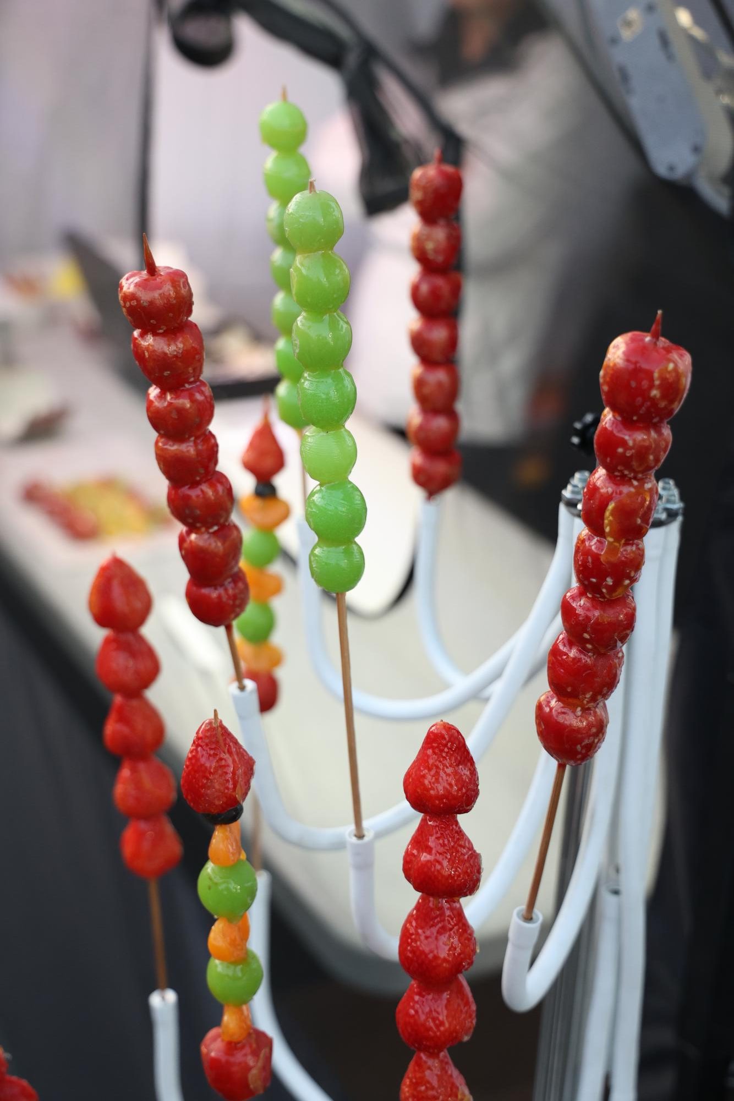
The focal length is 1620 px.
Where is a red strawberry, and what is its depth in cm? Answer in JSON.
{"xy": [215, 770], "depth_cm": 66.7}
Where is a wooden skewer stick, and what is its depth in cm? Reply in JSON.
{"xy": [350, 713], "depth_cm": 74.1}
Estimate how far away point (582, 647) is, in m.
0.66
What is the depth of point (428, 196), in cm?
87.0
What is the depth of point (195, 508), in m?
0.70
